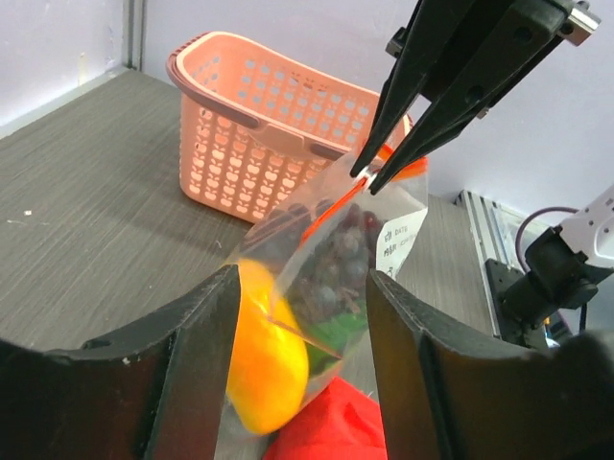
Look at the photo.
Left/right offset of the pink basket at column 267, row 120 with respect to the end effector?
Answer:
4.0 centimeters to the left.
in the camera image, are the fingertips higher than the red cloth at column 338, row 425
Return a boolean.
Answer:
True.
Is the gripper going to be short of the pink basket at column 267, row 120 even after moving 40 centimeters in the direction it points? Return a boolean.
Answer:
False
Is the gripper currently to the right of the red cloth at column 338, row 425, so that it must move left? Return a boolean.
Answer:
False
